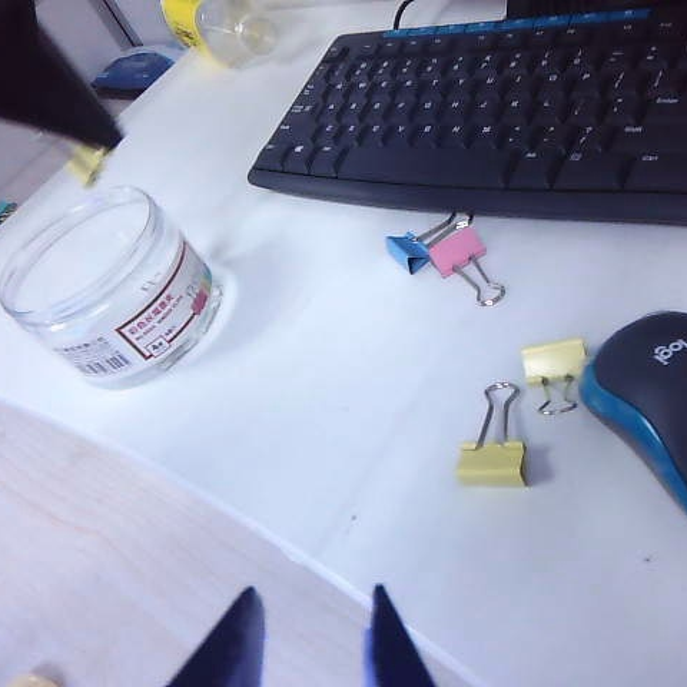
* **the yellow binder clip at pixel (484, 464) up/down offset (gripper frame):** Down: 0.09 meters.
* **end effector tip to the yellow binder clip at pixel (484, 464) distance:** 0.16 meters.
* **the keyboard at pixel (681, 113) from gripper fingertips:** 0.30 meters.
